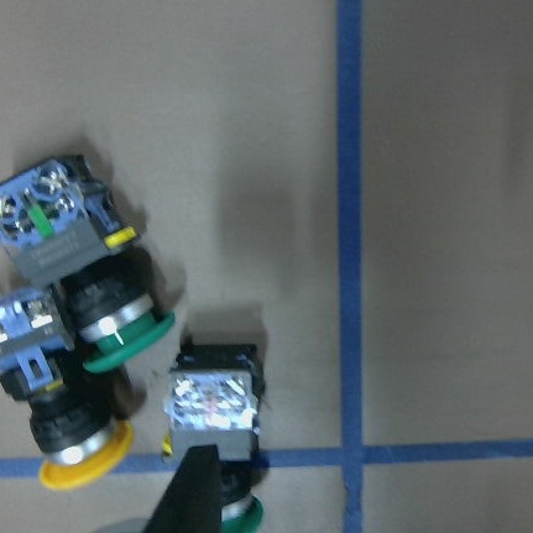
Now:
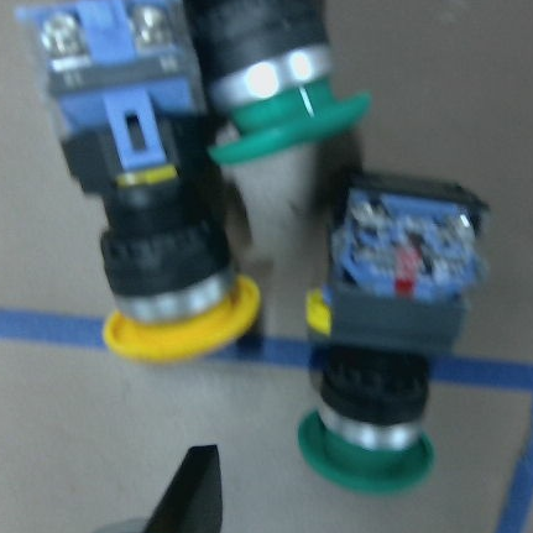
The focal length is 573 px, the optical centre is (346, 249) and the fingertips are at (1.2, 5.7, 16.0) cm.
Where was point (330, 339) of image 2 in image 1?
[174, 458]
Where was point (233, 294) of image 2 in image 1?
[118, 435]
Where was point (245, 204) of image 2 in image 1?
[127, 376]
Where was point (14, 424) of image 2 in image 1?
out of view
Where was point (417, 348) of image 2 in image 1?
[228, 457]
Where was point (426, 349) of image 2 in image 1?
[234, 457]
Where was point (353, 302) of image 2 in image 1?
[183, 435]
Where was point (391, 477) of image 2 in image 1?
out of view
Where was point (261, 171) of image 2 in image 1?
[131, 360]
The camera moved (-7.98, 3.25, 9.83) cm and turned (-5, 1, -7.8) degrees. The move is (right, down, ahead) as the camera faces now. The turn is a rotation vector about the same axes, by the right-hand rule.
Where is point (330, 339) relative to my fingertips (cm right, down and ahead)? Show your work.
Match in image 1: (174, 458)
Lens distortion: small
With the camera's turn undone = (174, 458) rotated by (5, -1, 7.8) degrees = (145, 379)
Parallax in x = 145 - 330 = -185 px
Pixels from centre = 145 - 346 = -201 px
Depth = (focal length · move right - pixels from centre · move ahead) / parallax = (573 · (-7.98) - (-201) · 9.83) / (-185) = (-4572.54 - (-1975.83)) / (-185) = -2596.71 / (-185) = 14.0 cm
Right of the camera = (x - centre x) · depth / focal length = (330 - 346) · 14.0 / 573 = -0.4 cm
Down from the camera = (y - centre y) · depth / focal length = (339 - 249) · 14.0 / 573 = 2.2 cm
Offset = (right, down, depth) - fingertips = (-0.4, 2.2, 14.0) - (1.2, 5.7, 16.0) = (-1.6, -3.5, -2.0) cm
Between the fingers? no
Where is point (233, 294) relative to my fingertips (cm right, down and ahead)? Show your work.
Match in image 1: (118, 435)
Lens distortion: small
With the camera's turn undone = (118, 435) rotated by (5, -1, 7.8) degrees = (92, 350)
Parallax in x = 92 - 233 = -141 px
Pixels from centre = 92 - 346 = -254 px
Depth = (focal length · move right - pixels from centre · move ahead) / parallax = (573 · (-7.98) - (-254) · 9.83) / (-141) = (-4572.54 - (-2496.82)) / (-141) = -2075.72 / (-141) = 14.7 cm
Right of the camera = (x - centre x) · depth / focal length = (233 - 346) · 14.7 / 573 = -2.9 cm
Down from the camera = (y - centre y) · depth / focal length = (294 - 249) · 14.7 / 573 = 1.2 cm
Offset = (right, down, depth) - fingertips = (-2.9, 1.2, 14.7) - (1.2, 5.7, 16.0) = (-4.1, -4.5, -1.3) cm
Between the fingers? no
